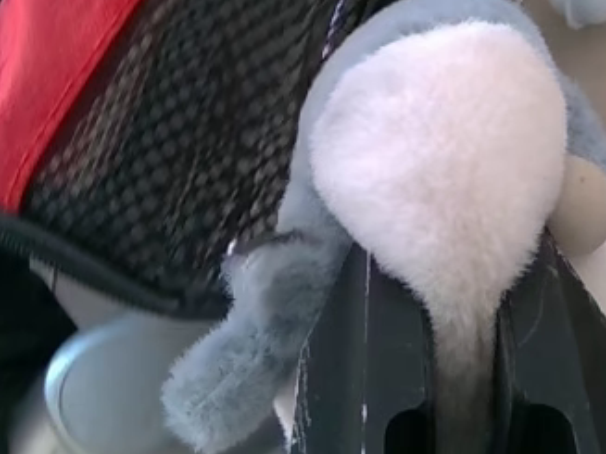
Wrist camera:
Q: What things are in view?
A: Grey-and-white plush, black mesh bag with red fabric, black gripper, pale rounded object
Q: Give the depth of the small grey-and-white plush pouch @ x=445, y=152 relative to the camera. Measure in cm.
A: 9 centimetres
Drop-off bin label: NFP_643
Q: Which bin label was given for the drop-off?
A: The drop-off bin label is NFP_643.
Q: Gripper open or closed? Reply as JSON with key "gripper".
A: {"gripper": "closed"}
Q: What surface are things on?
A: They appear to be on a plain, light-coloured surface.
